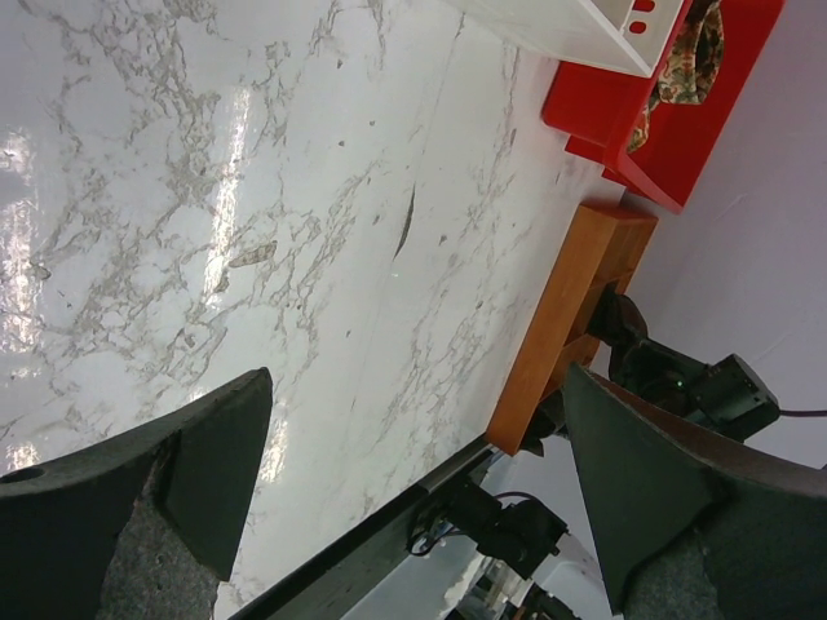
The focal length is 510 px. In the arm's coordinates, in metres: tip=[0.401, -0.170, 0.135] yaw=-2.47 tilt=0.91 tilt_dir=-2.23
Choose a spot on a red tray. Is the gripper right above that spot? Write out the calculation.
Red tray: pixel (596, 103)
Going straight down, the gripper lands at: (184, 238)
Offset right in the image ≈ 0.310 m
Offset up in the image ≈ -0.012 m (measured parallel to the ground, though from here the point appears above the landing spot)
Image right, in the arm's axes = (cos(yaw), sin(yaw)) = (cos(-2.47), sin(-2.47)) = (-0.783, -0.622)
Image up, in the arm's axes = (-sin(yaw), cos(yaw)) = (0.622, -0.783)
Move = offset right · image right + offset up · image up = 0.310 · (-0.783, -0.622) + (-0.012) · (0.622, -0.783) = (-0.250, -0.183) m
Goal = tip + move = (0.401, -0.170) + (-0.250, -0.183) = (0.151, -0.353) m
Length of the move = √((-0.250)² + (-0.183)²) = 0.310 m
Lined up (within 0.02 m)? 0.310 ≥ 0.02, so no
